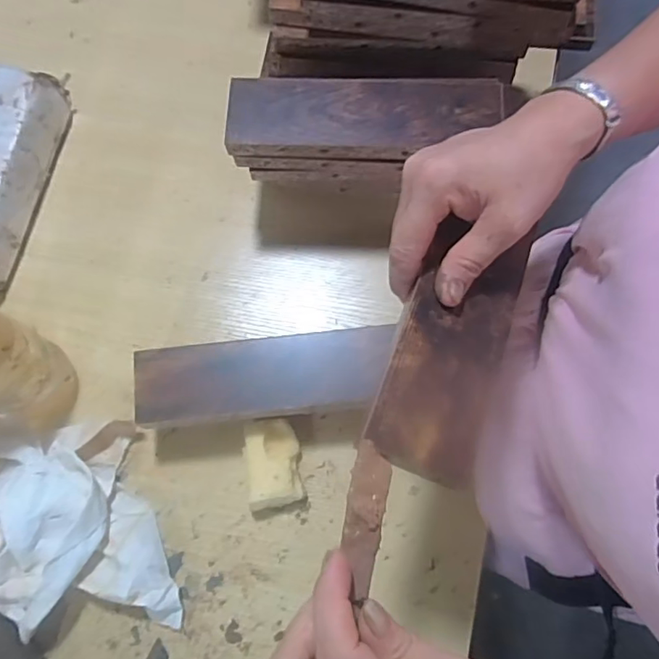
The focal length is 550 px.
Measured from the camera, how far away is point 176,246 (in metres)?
0.548

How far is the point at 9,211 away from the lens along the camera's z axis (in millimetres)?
521

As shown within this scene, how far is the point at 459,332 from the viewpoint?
304mm

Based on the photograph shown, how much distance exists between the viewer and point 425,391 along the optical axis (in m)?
0.287

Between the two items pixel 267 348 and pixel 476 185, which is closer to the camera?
pixel 476 185

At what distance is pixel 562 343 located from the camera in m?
0.343

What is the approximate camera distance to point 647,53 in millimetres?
323

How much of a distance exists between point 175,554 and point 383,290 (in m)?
0.298

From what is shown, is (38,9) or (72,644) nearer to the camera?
(72,644)

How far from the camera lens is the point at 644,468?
241mm

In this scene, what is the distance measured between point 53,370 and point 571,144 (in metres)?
0.416

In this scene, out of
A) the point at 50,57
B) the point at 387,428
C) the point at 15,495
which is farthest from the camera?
the point at 50,57

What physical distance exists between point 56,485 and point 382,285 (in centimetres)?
32.8

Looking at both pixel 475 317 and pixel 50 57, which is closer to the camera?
pixel 475 317

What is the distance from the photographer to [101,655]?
0.442m

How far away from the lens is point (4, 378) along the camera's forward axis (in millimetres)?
408

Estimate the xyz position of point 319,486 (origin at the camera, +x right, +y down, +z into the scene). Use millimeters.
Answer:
(-9, 138, 476)

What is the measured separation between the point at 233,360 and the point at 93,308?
0.573 feet

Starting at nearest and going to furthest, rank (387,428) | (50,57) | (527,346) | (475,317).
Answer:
(387,428), (475,317), (527,346), (50,57)

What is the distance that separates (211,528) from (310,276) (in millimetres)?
246

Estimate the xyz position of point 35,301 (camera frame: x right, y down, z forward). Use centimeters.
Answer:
(-27.8, -2.5, 53.1)

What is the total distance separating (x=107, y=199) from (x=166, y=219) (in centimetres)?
6.4

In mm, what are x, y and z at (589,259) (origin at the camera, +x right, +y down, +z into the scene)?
(156, -42, 329)
